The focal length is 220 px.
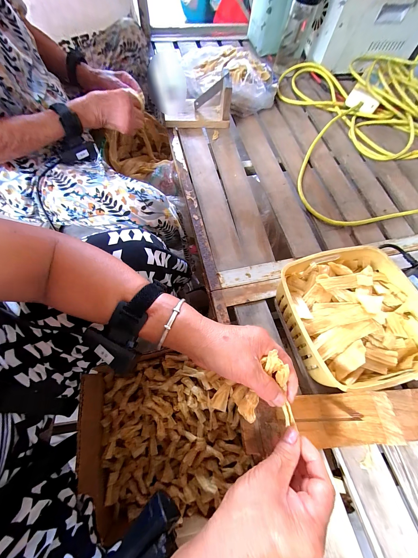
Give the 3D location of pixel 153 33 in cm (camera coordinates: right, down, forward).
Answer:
(-16.8, -73.9, 66.6)

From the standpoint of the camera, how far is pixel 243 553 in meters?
0.17

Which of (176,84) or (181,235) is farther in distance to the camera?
(176,84)

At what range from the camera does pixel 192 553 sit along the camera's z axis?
181 mm

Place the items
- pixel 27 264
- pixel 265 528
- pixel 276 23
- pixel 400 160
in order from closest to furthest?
pixel 265 528, pixel 27 264, pixel 400 160, pixel 276 23

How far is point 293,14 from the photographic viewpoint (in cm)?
59.3

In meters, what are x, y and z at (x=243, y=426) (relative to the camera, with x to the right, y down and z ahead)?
(0.044, 0.187, 0.283)

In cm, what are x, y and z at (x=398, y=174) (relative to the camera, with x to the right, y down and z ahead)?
(45.3, -25.1, 53.5)

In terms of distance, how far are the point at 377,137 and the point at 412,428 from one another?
2.259ft

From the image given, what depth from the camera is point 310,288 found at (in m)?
0.34

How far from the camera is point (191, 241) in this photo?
71.0 cm

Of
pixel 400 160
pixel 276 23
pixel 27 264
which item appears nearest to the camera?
pixel 27 264

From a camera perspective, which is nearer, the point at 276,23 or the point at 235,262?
the point at 235,262

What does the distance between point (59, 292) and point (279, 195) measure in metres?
0.45

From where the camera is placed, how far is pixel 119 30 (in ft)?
1.81

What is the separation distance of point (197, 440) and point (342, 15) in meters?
1.06

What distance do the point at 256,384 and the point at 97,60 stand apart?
2.640ft

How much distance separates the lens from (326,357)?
0.927 feet

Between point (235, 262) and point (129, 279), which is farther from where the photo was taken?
point (235, 262)

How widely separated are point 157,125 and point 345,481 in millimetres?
843

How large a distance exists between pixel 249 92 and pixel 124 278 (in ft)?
1.92

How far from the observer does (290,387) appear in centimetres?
25.0

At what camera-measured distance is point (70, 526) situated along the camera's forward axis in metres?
0.27
